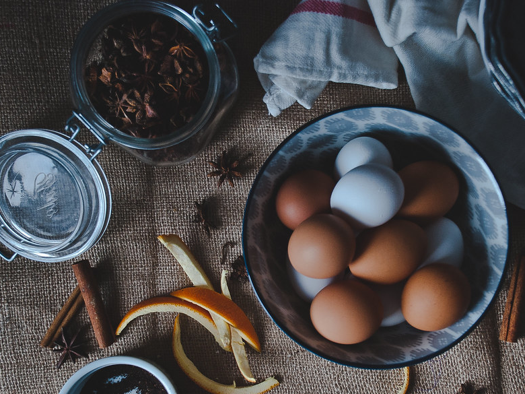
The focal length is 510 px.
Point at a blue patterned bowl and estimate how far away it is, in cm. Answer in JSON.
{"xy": [404, 151], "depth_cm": 36.5}
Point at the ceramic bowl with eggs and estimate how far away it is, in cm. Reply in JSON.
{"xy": [365, 211], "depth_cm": 32.0}
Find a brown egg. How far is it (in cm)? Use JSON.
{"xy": [389, 252], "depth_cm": 32.1}
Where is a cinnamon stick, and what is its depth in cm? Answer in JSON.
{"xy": [516, 297], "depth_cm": 39.0}
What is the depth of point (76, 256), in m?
0.394
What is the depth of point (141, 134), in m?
0.357
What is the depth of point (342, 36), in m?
0.369
